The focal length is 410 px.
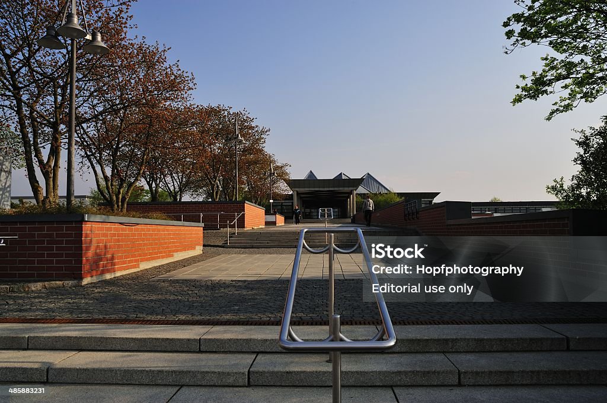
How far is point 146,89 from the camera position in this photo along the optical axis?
624 inches

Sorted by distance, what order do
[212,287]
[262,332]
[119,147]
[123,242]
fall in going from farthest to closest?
[119,147] → [123,242] → [212,287] → [262,332]

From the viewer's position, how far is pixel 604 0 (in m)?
7.68

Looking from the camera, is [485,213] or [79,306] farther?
[485,213]

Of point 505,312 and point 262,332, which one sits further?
point 505,312

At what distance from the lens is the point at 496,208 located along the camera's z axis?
61344mm

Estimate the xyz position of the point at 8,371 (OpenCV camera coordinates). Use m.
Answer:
(-2.88, 1.66, 4.04)

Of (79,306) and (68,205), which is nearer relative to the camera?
(79,306)

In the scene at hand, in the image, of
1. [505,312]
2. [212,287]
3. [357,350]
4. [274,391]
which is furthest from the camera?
[212,287]

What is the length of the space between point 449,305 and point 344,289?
191cm

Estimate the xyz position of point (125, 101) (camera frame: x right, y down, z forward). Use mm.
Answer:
(-6594, -3708, 15344)

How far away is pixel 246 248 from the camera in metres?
17.6

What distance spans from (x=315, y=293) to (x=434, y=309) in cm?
207

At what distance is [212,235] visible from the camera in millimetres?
21312

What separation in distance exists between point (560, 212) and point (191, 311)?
19.8ft

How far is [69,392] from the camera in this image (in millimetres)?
3785

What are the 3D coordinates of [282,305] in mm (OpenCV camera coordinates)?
(-315, 1559, 6195)

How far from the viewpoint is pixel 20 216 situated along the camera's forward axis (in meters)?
7.84

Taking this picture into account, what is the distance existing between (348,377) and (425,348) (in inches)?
38.6

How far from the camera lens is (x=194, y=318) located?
5.37m

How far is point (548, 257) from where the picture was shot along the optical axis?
7.24 metres

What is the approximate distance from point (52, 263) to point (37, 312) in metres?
2.53

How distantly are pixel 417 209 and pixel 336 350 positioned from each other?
56.1 ft
